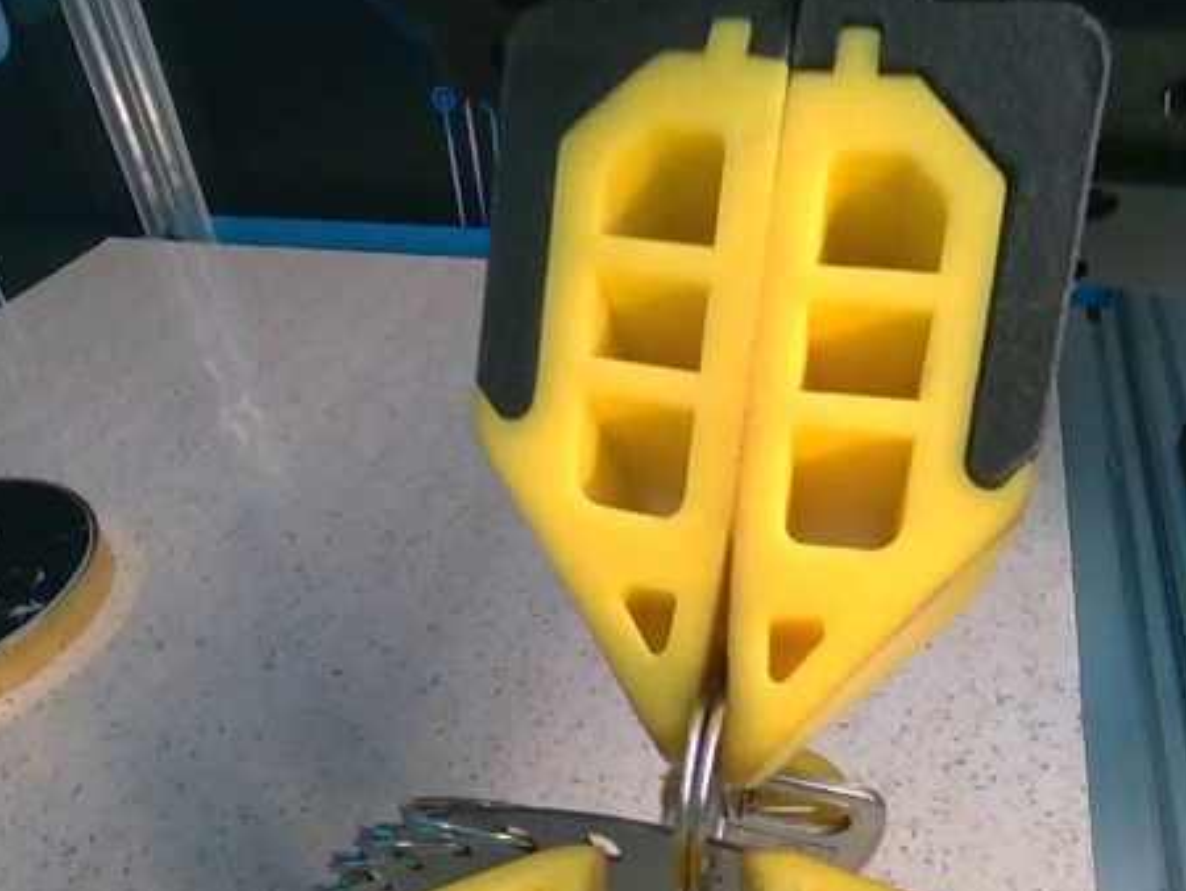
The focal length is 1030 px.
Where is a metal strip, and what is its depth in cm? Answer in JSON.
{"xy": [180, 212], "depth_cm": 82.9}
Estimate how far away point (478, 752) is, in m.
0.38
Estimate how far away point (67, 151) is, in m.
0.75
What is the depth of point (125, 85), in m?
0.76
